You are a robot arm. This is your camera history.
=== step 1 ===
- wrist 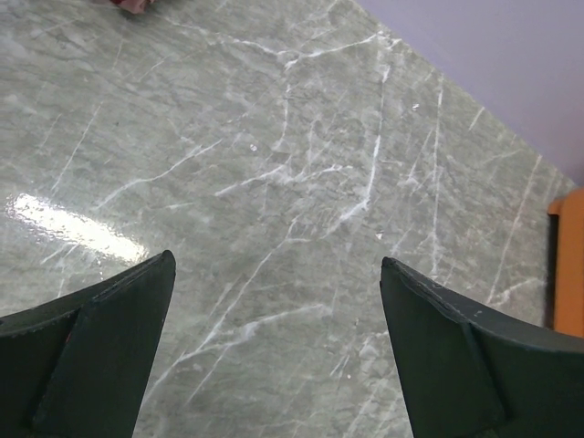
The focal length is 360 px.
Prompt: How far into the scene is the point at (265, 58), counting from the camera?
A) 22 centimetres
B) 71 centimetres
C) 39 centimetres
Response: C)

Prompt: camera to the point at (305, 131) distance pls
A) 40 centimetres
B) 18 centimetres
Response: A)

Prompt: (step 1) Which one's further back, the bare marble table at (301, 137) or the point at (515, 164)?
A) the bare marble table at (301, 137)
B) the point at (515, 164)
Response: B)

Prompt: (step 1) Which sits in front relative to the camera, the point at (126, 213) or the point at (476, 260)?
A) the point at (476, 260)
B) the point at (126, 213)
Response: B)

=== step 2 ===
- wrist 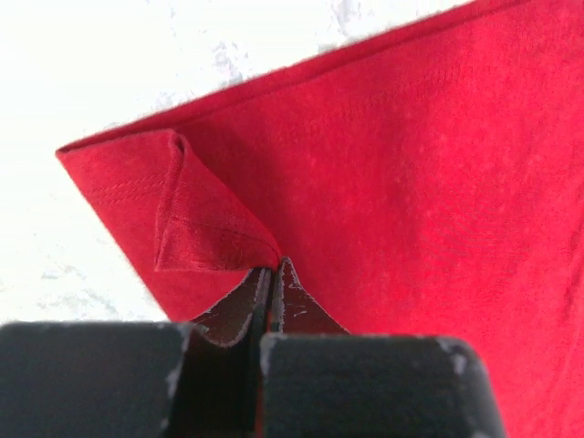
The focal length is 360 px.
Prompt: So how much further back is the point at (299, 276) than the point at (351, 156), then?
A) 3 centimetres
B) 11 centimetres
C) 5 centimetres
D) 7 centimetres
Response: A)

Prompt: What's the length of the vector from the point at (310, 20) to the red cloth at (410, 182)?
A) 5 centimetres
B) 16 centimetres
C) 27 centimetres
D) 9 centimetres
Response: D)

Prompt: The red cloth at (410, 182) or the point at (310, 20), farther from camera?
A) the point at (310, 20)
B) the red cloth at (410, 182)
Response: B)

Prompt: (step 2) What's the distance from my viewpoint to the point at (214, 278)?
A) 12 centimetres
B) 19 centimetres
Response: B)

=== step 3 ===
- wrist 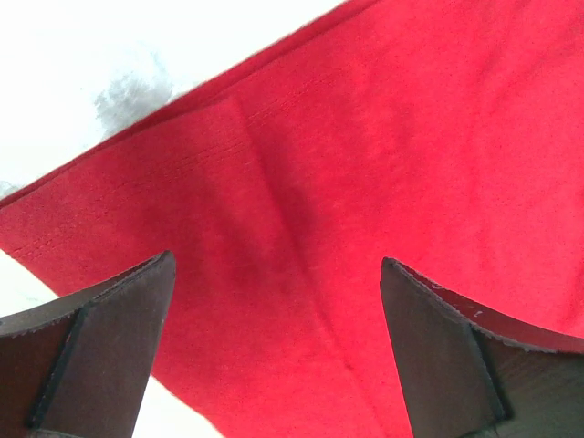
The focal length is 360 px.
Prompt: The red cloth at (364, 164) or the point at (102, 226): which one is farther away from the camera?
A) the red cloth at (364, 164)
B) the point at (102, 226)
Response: A)

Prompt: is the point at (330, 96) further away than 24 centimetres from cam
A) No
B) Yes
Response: A)

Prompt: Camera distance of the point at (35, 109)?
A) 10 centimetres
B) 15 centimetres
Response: B)

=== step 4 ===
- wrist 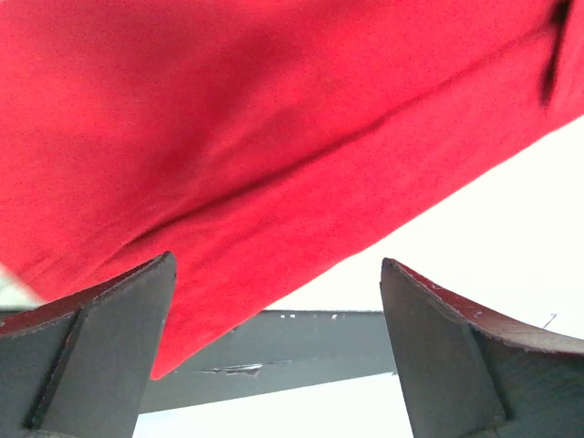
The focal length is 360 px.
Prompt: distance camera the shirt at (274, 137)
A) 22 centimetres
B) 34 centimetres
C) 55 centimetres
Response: A)

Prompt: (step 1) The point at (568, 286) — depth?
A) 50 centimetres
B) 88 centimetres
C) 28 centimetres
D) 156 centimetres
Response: A)

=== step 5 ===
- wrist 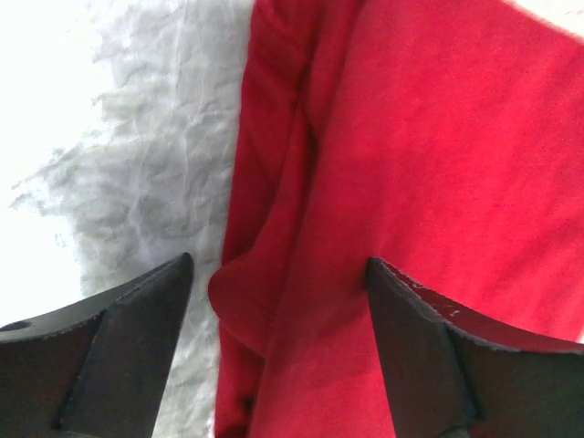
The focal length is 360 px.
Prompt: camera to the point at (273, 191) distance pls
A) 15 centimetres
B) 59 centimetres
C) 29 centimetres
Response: A)

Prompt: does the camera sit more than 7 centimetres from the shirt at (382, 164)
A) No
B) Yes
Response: B)

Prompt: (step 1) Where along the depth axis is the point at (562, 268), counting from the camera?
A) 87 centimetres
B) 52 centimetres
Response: B)

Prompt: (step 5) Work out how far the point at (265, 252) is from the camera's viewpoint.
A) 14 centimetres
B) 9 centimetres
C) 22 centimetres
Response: A)

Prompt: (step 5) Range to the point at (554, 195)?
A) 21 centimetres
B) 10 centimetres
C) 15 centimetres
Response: A)

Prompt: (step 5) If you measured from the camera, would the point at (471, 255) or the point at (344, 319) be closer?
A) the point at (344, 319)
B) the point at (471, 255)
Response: A)

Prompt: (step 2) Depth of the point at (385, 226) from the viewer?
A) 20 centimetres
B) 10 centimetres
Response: A)

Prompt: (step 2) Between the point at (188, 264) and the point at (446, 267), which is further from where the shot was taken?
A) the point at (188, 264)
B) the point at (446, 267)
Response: B)

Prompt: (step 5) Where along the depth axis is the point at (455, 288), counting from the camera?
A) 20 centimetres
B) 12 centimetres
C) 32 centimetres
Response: A)

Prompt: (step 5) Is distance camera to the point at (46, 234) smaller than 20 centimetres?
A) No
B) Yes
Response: B)

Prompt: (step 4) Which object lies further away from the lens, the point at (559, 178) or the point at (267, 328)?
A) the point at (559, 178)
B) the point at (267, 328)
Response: A)

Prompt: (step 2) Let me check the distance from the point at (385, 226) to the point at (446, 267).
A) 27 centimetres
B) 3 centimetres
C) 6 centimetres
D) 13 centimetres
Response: C)

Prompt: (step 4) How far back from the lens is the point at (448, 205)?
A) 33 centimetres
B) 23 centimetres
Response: A)

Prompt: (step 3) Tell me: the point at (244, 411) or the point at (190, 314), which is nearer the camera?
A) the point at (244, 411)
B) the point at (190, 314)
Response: B)

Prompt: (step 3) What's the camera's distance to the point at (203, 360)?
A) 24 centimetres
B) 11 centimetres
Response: A)

